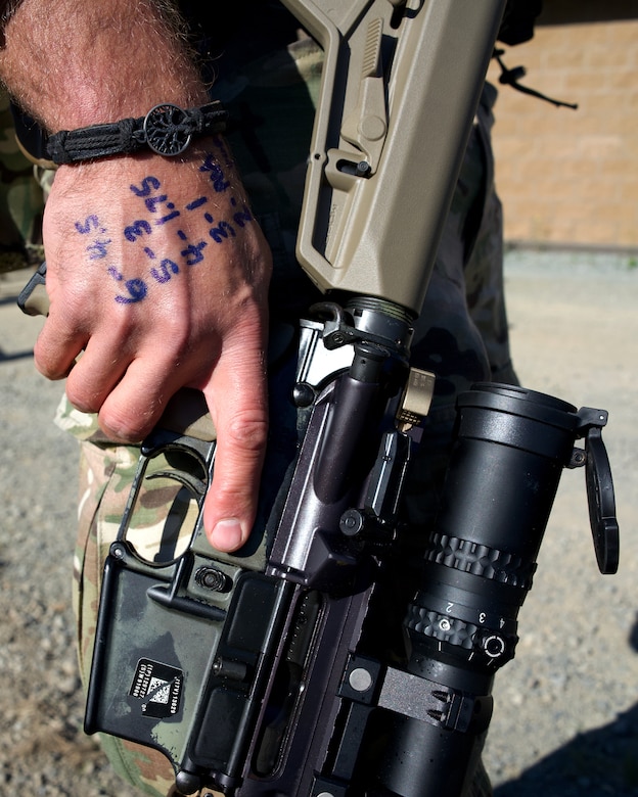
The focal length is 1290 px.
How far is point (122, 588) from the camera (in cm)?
53.4
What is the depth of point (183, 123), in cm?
51.7
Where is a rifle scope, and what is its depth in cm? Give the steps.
Location: (488, 571)
Edge pixels: (411, 795), (546, 396)
Size in pixels = √((546 - 411)² + (795 - 396)²) = 421 px
Actual size ≈ 17.1 cm
Depth = focal length · actual size / size in pixels = 1290 · 17.1 / 421 = 52.4 cm
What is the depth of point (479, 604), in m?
0.523
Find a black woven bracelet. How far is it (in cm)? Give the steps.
Location: (139, 134)
Edge pixels: (47, 150), (227, 115)
Size in pixels = √((227 - 47)² + (150 - 115)²) = 183 px
Actual size ≈ 7.3 cm
Depth = focal length · actual size / size in pixels = 1290 · 7.3 / 183 = 51.5 cm
